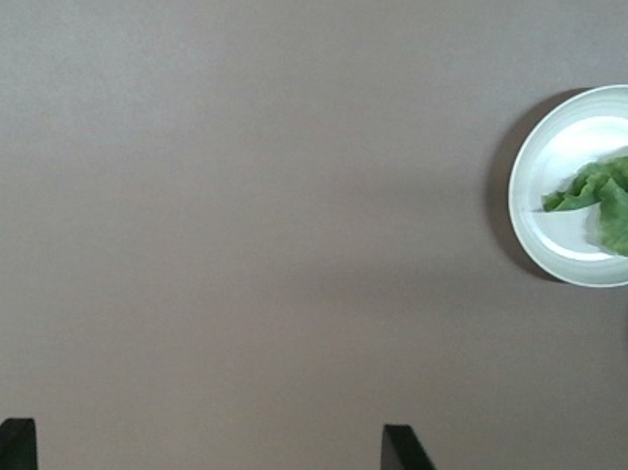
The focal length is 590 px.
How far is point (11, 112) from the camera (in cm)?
58.5
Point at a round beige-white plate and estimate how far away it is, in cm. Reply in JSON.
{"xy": [621, 118], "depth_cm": 56.4}
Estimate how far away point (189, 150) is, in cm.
58.8
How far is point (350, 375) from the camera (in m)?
0.629
